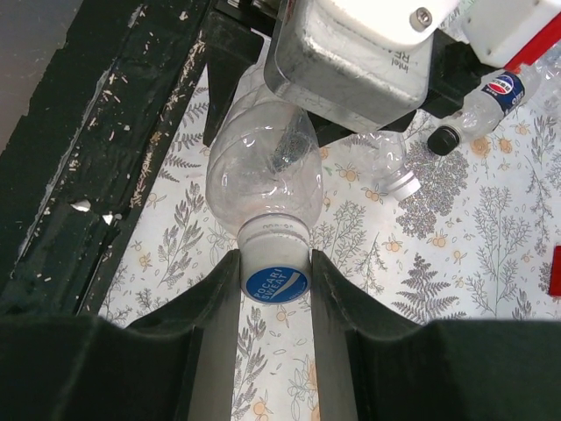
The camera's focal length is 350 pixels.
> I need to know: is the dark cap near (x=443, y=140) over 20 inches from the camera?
Nope.
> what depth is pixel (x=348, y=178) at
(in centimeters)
~39.2 centimeters.
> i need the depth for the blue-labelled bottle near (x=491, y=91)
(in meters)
~0.380 meters.
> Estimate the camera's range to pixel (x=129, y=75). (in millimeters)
~368 millimeters.
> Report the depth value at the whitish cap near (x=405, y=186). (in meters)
~0.354 meters.
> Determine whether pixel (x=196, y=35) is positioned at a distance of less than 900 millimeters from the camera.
Yep.
